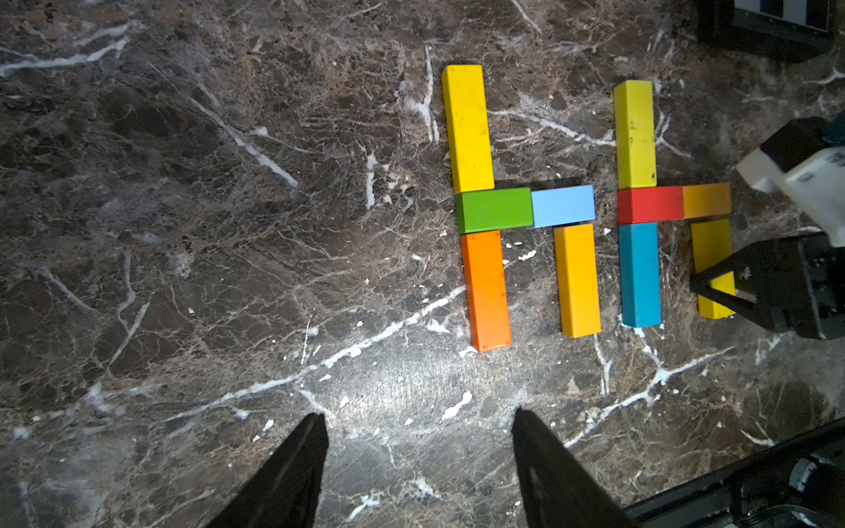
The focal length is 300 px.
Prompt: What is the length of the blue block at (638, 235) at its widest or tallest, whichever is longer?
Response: approximately 8.9 cm

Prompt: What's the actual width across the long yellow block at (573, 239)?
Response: approximately 3.3 cm

